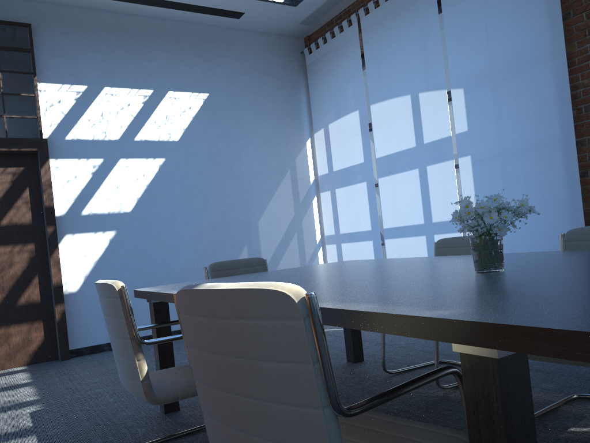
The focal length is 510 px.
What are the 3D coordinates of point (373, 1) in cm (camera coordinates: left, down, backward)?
(-93, -286, -609)

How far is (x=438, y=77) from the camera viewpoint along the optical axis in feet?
17.6

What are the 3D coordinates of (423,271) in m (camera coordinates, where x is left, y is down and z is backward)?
(-0.59, 0.13, -2.33)

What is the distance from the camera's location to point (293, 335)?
1.05 metres

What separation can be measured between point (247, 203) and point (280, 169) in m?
0.74

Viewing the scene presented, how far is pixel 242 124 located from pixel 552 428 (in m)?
5.51

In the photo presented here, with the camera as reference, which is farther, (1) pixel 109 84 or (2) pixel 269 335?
(1) pixel 109 84

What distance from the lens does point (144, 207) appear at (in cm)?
619

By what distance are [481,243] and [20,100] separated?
5366 millimetres

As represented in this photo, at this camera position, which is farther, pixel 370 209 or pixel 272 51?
pixel 272 51

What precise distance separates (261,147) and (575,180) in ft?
13.3

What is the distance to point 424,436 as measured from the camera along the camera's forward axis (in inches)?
58.3

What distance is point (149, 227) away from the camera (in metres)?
6.21

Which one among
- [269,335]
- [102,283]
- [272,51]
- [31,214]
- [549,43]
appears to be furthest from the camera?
[272,51]

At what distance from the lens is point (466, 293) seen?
4.62 ft

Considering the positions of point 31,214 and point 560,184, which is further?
point 31,214

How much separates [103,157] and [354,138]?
311 centimetres

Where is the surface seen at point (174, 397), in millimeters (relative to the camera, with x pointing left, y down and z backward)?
(546, 704, -2309)

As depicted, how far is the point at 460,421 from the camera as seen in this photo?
2617 mm

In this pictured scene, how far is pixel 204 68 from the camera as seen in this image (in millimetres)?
6701

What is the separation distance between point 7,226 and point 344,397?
4.25 metres

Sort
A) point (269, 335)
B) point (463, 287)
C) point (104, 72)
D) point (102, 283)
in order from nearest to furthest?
point (269, 335)
point (463, 287)
point (102, 283)
point (104, 72)

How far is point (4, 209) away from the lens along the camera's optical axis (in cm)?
548
